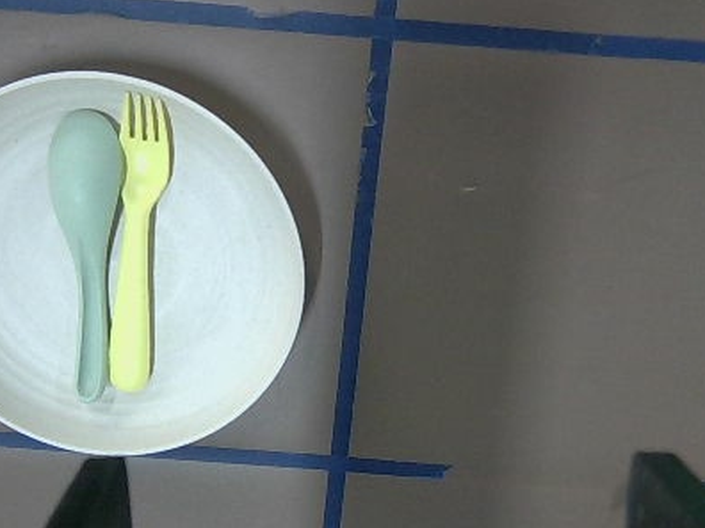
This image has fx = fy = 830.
**Question:** Using depth, how far is point (59, 320) from point (24, 116)? Report lengths in inches. A rough figure will do. Return JSON.
**Answer:** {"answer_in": 4}

**Question:** Using depth, how far is point (529, 185) from point (125, 452)? Report lengths in inches. A rough figure will do. Return JSON.
**Answer:** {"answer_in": 10}

**Question:** Using depth, how far is point (558, 210) from point (54, 500)? Report lengths in inches. A rough figure will do. Return JSON.
**Answer:** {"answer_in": 13}

**Question:** Report the depth value at point (125, 452). Report lengths in inches. A rough figure will do. Return JSON.
**Answer:** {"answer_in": 17}

**Question:** Point (24, 116) — depth? Report lengths in inches. A rough figure will do. Return JSON.
**Answer:** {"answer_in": 16}

**Question:** If I'm looking through this camera, how far away is point (529, 185)? Report lengths in inches. A rough figure will do. Return JSON.
**Answer:** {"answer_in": 17}

**Question:** Estimate how far from the lens point (558, 210) is. Report lengths in inches. A rough figure will do. Return JSON.
**Answer:** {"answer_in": 17}

